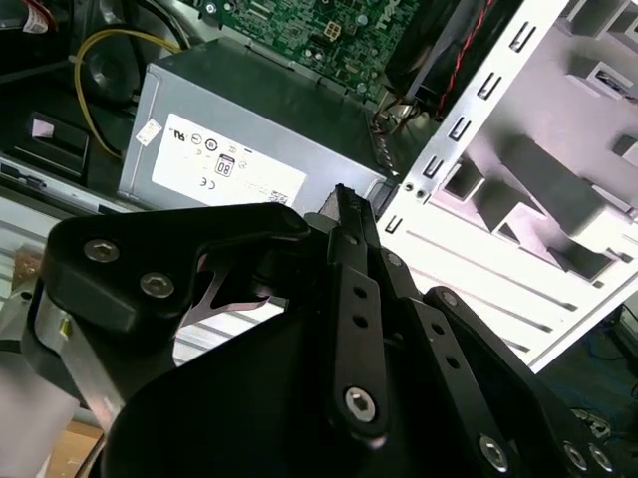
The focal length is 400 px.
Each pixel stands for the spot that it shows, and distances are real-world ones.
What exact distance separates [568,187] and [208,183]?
0.785ft

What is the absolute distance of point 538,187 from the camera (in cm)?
30.2

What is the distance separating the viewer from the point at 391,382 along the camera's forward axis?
8.0 centimetres

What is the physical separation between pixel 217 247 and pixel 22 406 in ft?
1.400

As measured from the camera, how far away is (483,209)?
0.383 m

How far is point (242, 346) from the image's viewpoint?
0.074 meters

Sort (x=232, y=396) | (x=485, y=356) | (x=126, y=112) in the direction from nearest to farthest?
(x=232, y=396) → (x=485, y=356) → (x=126, y=112)

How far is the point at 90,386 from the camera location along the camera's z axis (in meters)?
0.071

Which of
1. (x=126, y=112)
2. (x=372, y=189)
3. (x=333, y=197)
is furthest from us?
(x=126, y=112)

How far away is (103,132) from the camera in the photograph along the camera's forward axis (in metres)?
0.303

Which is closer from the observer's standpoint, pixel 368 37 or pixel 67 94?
pixel 368 37

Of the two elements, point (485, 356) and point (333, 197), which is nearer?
point (485, 356)

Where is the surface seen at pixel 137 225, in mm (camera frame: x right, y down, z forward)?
(-39, -2, 85)

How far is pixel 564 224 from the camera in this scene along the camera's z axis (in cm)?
25.4

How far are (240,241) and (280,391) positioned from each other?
0.041 m

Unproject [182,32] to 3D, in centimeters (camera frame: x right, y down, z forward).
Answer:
(-10.4, -15.8, 30.3)

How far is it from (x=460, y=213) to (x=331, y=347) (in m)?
0.359

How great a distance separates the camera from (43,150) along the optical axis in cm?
21.6

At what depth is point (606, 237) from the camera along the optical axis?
9.57 inches

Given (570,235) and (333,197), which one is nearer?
(333,197)

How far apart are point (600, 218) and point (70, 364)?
0.899ft

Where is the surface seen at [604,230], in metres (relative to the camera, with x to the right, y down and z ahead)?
(0.177, -0.004, 0.240)

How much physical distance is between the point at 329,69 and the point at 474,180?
6.05 inches
